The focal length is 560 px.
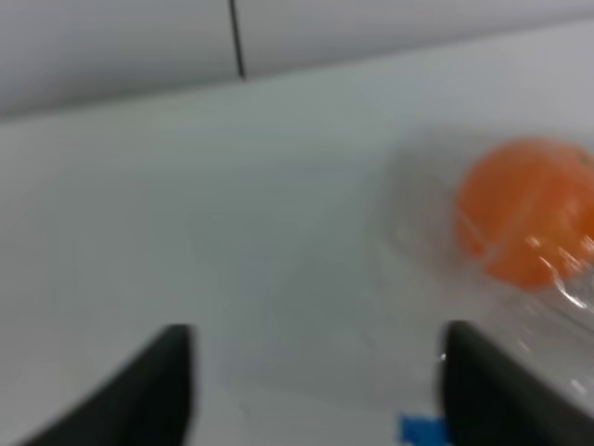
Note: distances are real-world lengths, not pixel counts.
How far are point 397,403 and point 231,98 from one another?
0.245 metres

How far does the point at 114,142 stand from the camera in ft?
1.339

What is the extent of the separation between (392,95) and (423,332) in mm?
176

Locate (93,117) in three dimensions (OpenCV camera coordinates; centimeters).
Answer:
(-15.1, -7.6, 42.3)

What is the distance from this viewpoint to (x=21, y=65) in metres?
0.449

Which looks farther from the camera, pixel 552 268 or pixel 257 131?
pixel 257 131

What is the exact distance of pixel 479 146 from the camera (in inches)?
14.87

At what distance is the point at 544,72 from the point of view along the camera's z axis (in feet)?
1.322

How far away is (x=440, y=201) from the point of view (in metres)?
0.360

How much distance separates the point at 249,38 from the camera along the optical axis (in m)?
0.439

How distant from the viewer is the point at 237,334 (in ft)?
1.073

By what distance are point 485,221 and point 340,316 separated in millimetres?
103

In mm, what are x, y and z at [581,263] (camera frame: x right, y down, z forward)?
(161, 25, 321)

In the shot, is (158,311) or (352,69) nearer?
(158,311)

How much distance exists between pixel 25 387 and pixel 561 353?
0.971 ft

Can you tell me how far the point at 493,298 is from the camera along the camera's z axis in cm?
32.5

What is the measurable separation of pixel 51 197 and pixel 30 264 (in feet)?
0.166

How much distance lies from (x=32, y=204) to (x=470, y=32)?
357mm

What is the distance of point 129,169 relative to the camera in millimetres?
394

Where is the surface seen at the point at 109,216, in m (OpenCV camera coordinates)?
(-0.124, -0.002, 0.376)

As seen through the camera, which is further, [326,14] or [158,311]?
[326,14]
